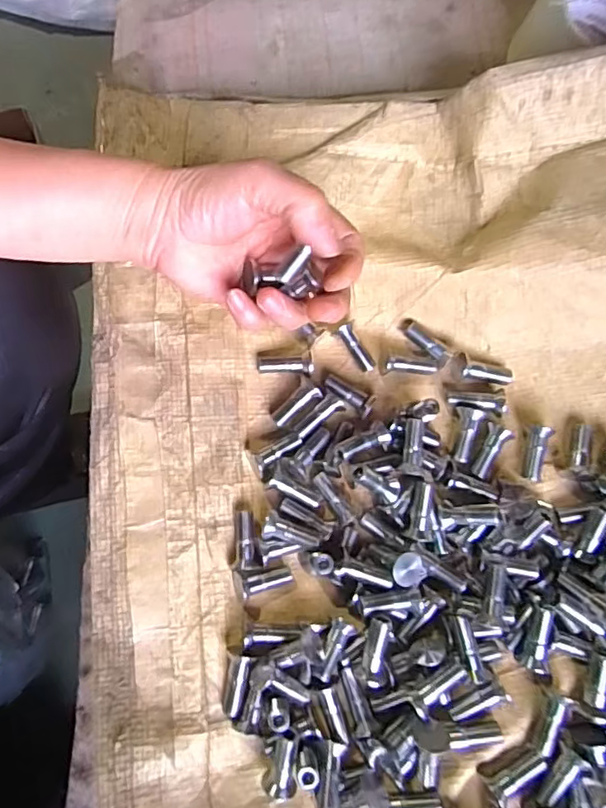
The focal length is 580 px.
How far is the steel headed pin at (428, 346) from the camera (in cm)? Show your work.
Edges: (403, 319), (449, 362)
Physical span ~ 4.2 cm
Span in the image = sqrt((449 - 403)**2 + (362 - 319)**2) = 63 px
Distance = focal length * physical span / span in the image = 580 * 4.2 / 63 = 38.7 cm
